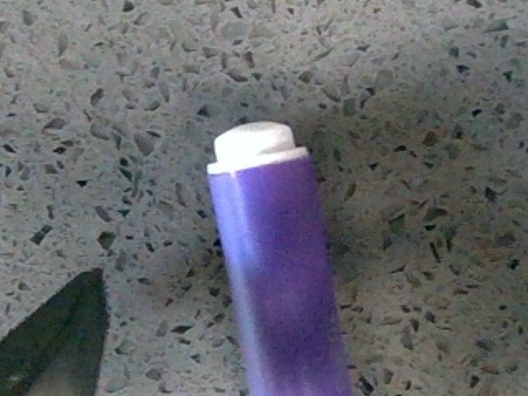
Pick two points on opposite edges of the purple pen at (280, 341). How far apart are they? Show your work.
True span ≈ 1.5 cm
Endpoints: (241, 349), (340, 330)
Apparent span = √((340 - 241)² + (349 - 330)²) = 101 px
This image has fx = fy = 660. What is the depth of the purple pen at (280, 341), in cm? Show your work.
Depth = focal length · true span / apparent span = 660 · 1.5 / 101 = 9.8 cm
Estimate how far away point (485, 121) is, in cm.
10.4
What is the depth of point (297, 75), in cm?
10.6
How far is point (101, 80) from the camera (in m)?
0.11
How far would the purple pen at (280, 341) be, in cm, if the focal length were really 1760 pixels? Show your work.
Depth = focal length · true span / apparent span = 1760 · 1.5 / 101 = 26.1 cm
